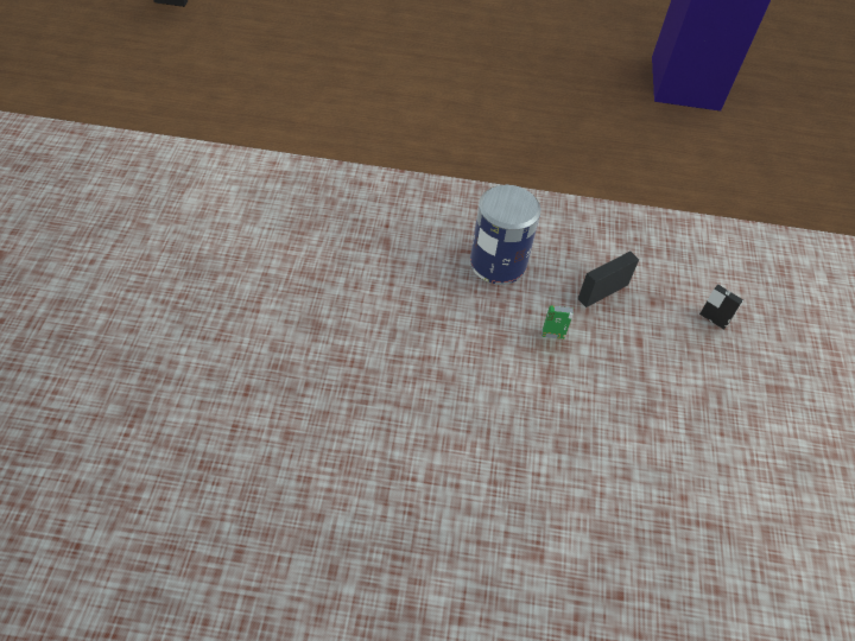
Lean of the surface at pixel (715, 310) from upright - 0 deg
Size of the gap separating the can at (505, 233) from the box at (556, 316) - 8 cm
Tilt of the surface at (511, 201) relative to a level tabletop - 0 deg
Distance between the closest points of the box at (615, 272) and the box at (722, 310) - 9 cm
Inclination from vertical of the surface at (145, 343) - 90 deg
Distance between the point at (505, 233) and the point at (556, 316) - 11 cm
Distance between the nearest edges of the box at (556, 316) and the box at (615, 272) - 5 cm
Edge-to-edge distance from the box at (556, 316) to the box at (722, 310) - 18 cm
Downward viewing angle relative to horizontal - 53 deg
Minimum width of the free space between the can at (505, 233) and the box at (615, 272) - 7 cm
